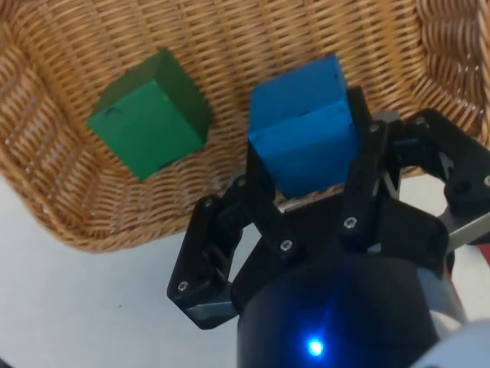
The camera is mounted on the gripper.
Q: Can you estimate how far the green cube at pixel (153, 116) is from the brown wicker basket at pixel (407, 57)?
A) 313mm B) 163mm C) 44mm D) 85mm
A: B)
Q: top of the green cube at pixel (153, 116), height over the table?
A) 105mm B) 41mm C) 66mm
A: C)
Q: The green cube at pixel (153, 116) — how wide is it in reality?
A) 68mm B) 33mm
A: A)
